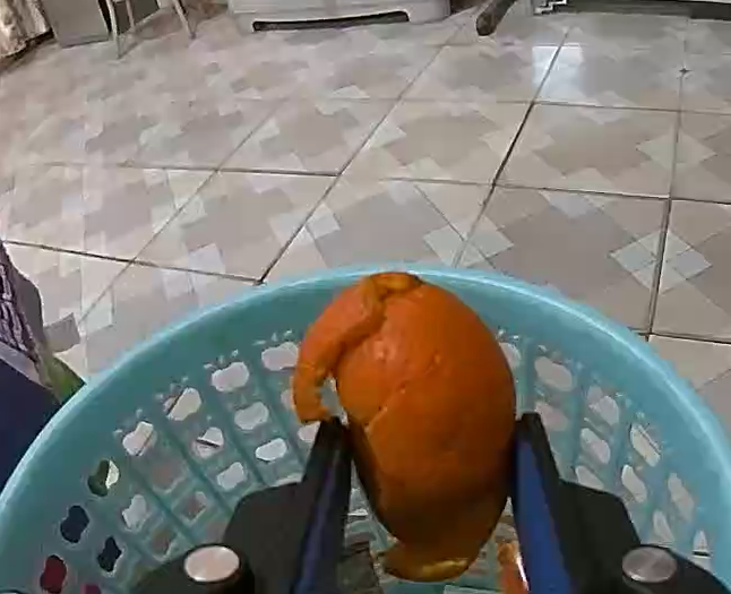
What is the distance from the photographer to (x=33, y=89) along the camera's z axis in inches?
87.79

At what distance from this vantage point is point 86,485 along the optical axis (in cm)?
24.8

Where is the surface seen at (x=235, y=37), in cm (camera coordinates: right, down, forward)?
(-41.4, -79.8, 204.3)

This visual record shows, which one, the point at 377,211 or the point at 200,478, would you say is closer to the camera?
the point at 200,478

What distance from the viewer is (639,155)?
1.124 meters

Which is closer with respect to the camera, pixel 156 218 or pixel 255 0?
pixel 156 218

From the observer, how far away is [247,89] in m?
1.697

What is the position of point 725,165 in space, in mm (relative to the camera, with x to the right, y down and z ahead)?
(607, -217, 1052)

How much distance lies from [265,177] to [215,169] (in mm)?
144

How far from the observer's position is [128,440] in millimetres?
274

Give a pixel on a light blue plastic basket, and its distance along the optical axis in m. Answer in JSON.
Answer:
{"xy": [153, 415], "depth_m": 0.268}

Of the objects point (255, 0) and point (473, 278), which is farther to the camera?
point (255, 0)

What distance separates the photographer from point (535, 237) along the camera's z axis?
1.030m

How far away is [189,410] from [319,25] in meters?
1.865

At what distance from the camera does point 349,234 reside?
113.5cm

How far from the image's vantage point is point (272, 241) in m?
1.173

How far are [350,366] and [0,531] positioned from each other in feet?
0.581

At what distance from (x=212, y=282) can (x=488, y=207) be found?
1.527ft
